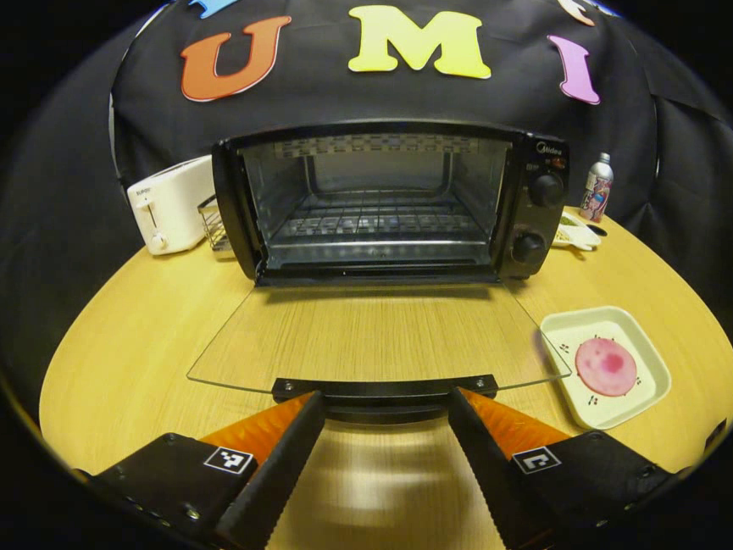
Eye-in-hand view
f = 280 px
Give me the range from the camera to point <473, 480>.
From the look of it, point <473, 480> is 113 millimetres from the camera.
Give me the range from the camera to point <385, 391>.
Seen from the camera, point <385, 391> lies at a depth of 144 millimetres.
camera to point <441, 183> distance pls
Point <441, 183> appears at a camera distance of 398 millimetres.
Are the camera and point <567, 131> less than 200 millimetres apart? Write 1 for yes and 0 for no.
0
